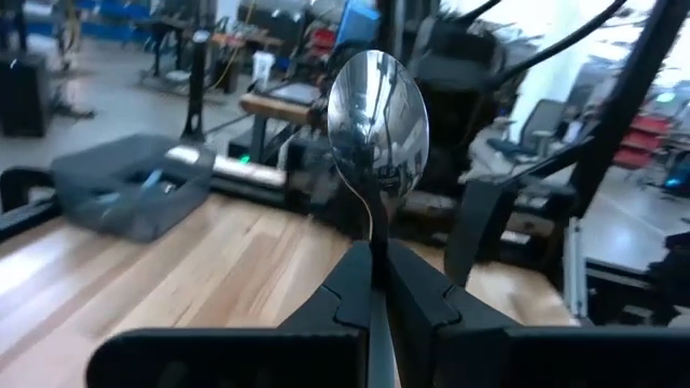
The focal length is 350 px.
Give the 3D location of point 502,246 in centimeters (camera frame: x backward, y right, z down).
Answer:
(-63.1, 28.2, 8.9)

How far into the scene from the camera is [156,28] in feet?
16.92

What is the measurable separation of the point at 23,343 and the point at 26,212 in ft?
0.69

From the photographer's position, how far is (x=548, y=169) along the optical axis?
21.71 inches

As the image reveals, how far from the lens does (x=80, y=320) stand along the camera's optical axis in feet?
1.05

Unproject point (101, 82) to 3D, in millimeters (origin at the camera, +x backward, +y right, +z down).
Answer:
(-4768, -3386, -1586)

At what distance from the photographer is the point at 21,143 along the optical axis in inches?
105.54

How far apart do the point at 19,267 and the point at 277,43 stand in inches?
202.92

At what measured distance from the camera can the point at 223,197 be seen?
610 millimetres

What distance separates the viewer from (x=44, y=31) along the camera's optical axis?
4.08 metres

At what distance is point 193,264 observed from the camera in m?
0.43

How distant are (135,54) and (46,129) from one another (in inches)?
120.54

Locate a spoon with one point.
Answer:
[378, 119]

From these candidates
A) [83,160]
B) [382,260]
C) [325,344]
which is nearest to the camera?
[325,344]

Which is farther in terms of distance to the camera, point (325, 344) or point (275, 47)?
point (275, 47)

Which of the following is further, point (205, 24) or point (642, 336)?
point (205, 24)

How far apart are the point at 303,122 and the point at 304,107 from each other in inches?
3.63

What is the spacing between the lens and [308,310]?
6.3cm
